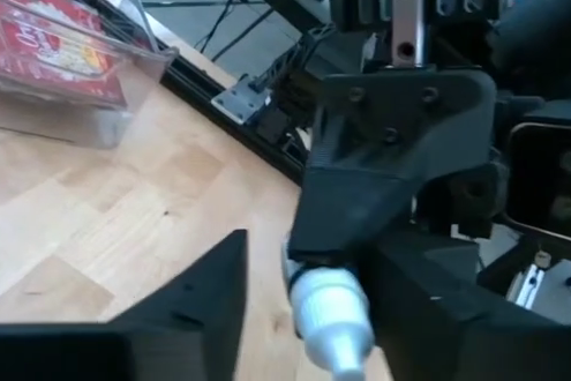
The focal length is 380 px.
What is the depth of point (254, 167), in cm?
45.7
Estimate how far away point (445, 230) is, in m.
0.153
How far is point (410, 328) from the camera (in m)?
0.075
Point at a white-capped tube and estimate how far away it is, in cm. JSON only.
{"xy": [331, 311], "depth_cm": 7.6}
